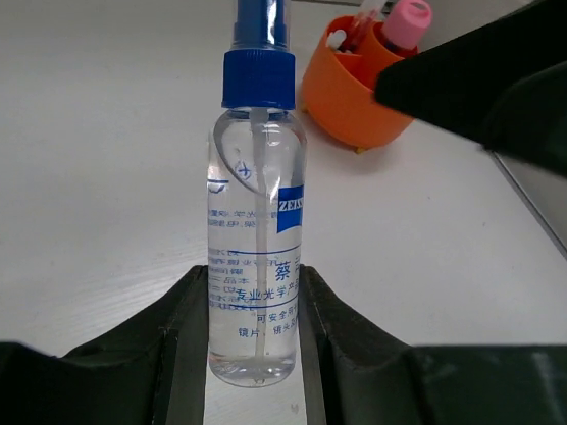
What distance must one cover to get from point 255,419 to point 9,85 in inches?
14.77

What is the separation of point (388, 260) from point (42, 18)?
45.9 centimetres

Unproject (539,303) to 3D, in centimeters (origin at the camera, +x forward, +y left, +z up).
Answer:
(49.2, -31.7, -11.2)

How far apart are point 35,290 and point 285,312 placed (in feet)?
0.812

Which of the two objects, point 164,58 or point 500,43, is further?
point 164,58

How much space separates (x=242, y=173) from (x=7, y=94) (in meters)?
0.365

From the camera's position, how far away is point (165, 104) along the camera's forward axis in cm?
43.4

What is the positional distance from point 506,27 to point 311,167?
0.321 meters

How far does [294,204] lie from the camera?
0.396 feet

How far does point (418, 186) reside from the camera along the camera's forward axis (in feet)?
1.714

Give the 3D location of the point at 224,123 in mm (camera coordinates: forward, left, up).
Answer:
(117, 17, 26)

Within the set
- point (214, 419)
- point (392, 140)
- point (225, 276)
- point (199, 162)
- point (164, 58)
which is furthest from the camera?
point (392, 140)

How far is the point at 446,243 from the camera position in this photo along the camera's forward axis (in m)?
0.484

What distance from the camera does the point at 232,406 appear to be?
296 millimetres

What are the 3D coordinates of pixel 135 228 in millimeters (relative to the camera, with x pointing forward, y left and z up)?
(344, 129, -14)

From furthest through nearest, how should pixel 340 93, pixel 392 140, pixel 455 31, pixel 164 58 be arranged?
pixel 455 31, pixel 392 140, pixel 164 58, pixel 340 93

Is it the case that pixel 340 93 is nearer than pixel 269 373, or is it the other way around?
pixel 269 373

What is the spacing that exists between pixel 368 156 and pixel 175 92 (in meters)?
0.247

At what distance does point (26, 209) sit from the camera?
317mm

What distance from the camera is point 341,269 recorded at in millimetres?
404

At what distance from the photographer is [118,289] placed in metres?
0.311

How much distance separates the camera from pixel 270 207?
0.382 ft

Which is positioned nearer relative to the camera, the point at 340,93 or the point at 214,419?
the point at 214,419
